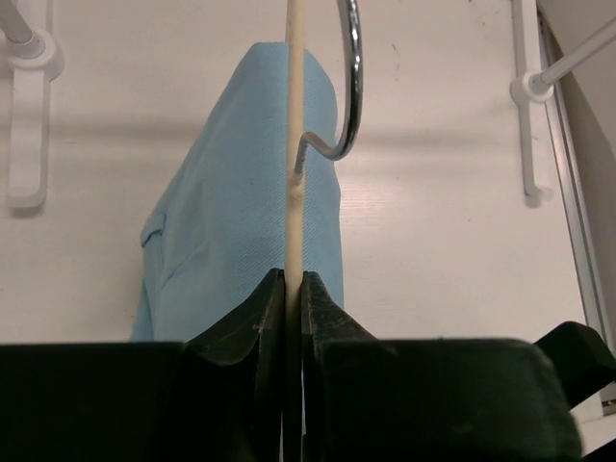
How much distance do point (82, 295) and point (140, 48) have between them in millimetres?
315

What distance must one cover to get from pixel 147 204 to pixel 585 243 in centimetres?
67.1

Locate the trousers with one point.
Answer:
(231, 222)

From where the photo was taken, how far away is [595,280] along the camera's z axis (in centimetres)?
60.7

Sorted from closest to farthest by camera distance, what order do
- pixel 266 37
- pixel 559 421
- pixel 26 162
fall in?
1. pixel 559 421
2. pixel 26 162
3. pixel 266 37

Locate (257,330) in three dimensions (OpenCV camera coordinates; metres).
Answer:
(-0.012, 0.021, 0.085)

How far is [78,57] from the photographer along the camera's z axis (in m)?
0.458

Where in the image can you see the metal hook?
(351,87)

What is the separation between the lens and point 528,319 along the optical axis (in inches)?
21.57

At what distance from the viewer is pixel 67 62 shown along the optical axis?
45.4cm

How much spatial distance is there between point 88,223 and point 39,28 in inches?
8.99

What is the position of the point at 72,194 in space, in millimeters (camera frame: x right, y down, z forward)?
(-276, -48, 432)

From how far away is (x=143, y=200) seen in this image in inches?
17.71

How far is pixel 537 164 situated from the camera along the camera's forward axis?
1.880ft

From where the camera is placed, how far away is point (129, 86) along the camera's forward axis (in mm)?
467

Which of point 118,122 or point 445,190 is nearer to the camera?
point 118,122

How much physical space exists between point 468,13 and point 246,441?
28.73 inches

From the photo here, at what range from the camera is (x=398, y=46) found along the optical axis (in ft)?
1.871

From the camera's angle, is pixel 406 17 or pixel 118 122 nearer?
pixel 118 122
